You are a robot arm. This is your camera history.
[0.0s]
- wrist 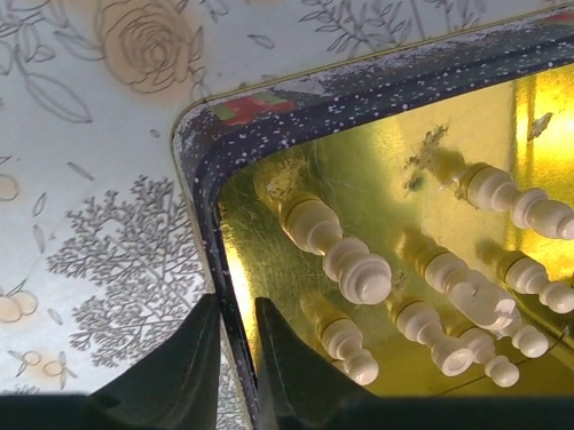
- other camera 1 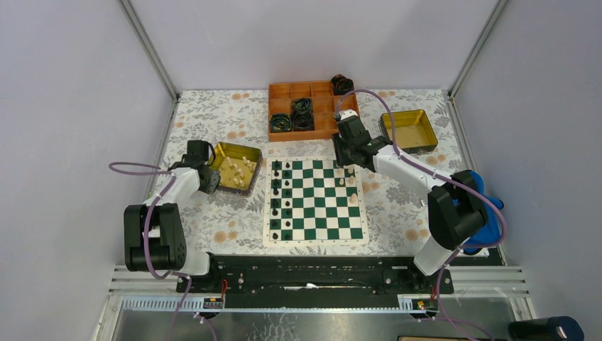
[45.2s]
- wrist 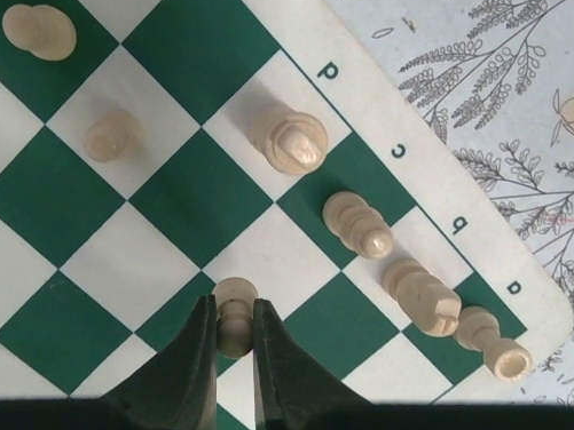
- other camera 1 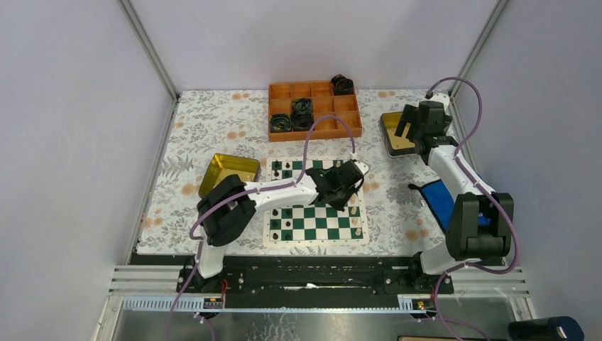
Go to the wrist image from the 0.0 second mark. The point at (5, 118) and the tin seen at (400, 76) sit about 11 cm from each other.
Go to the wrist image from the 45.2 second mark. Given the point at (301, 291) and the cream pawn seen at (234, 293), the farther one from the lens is the point at (301, 291).
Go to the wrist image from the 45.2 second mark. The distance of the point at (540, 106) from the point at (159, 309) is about 16 cm.
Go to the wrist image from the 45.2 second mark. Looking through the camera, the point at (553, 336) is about 21 cm away.
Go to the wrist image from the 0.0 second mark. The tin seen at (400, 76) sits 12 cm from the camera.
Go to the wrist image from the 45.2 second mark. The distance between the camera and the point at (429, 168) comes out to 18 cm.
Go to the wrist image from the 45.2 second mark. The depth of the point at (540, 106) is 18 cm.
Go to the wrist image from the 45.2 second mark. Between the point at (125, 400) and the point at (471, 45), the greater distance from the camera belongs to the point at (471, 45).
